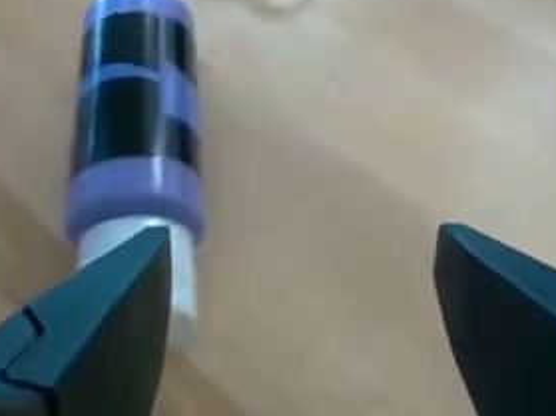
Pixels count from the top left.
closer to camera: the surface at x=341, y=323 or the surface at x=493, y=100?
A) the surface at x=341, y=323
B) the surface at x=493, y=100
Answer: A
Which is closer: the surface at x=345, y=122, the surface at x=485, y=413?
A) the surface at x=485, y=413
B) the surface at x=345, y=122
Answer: A
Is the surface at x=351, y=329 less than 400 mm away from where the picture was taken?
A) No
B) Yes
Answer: B
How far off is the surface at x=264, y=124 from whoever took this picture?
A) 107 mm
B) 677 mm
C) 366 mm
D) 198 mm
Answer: D
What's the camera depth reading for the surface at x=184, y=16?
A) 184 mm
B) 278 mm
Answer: A
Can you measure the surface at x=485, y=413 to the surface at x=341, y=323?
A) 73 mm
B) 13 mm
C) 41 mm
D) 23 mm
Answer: A
